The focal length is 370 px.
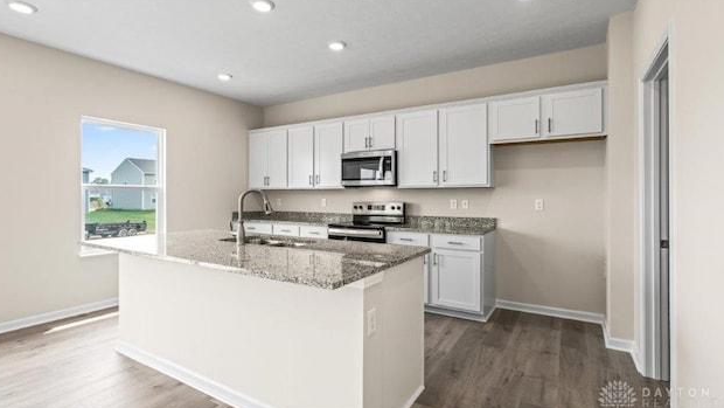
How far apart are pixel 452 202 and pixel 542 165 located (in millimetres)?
1004

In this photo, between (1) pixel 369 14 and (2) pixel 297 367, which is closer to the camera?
(2) pixel 297 367

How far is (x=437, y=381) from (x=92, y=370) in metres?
2.36

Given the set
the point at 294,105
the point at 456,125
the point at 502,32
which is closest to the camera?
the point at 502,32

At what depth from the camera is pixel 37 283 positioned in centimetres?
346

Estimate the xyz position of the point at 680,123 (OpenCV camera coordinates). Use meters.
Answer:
(1.43, -0.36, 1.64)

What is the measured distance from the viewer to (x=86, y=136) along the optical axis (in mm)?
3858

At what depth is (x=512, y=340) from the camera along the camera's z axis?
308 cm

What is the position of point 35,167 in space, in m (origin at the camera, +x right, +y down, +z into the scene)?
(-3.04, -0.34, 3.42)

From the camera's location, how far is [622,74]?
2865 millimetres

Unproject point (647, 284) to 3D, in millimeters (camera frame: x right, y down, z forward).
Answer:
(1909, 539, 2444)

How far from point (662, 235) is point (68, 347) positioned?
443 cm

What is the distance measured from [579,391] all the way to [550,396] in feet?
0.73

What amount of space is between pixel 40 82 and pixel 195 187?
1.87 m

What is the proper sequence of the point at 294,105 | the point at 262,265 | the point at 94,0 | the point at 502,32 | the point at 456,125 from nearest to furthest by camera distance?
the point at 262,265 → the point at 94,0 → the point at 502,32 → the point at 456,125 → the point at 294,105

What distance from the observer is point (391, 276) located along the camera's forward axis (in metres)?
1.92

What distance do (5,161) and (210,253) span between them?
265cm

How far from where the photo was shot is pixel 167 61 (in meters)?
3.82

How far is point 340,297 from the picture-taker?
5.75 feet

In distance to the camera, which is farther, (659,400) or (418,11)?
(418,11)

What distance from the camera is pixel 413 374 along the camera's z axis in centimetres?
217

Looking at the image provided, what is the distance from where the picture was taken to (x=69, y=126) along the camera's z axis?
12.0ft

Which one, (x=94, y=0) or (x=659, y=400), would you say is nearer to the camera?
(x=659, y=400)
